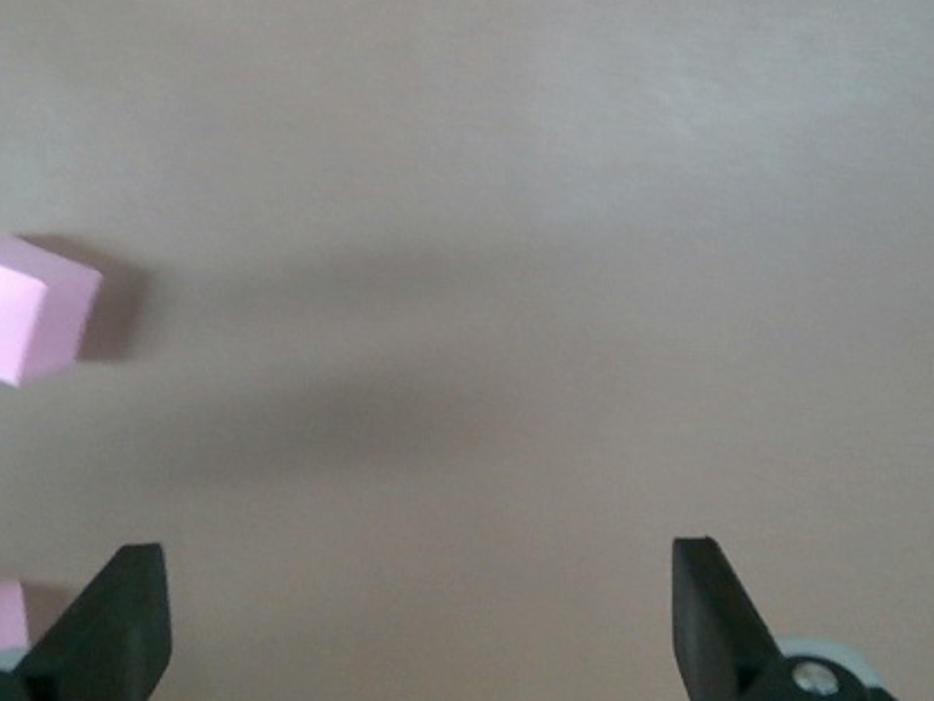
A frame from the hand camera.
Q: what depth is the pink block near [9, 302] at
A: 457 millimetres
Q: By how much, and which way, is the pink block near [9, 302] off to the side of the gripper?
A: left by 238 millimetres
